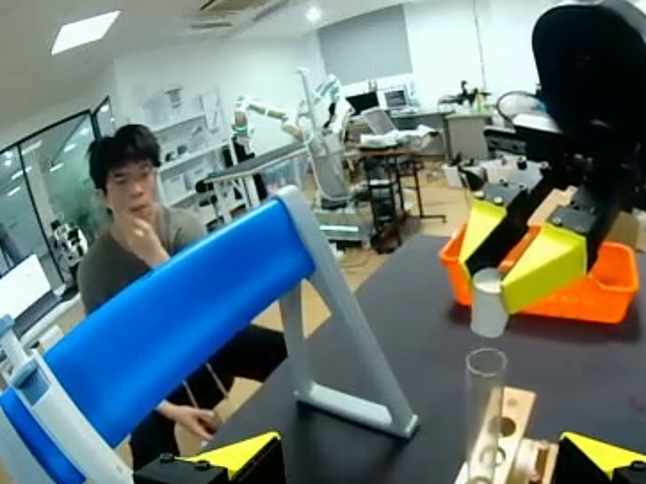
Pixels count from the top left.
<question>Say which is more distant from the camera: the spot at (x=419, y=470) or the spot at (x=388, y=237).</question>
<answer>The spot at (x=388, y=237).</answer>
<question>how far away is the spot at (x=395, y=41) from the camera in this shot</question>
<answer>5.20 m.</answer>
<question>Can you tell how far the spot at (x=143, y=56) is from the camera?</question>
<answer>3.94 m.</answer>
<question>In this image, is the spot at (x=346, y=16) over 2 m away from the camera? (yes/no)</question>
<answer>Yes.</answer>
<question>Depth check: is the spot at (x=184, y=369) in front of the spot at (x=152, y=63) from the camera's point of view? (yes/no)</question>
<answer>Yes.</answer>
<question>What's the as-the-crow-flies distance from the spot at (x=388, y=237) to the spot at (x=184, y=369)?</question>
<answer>2.55 m.</answer>
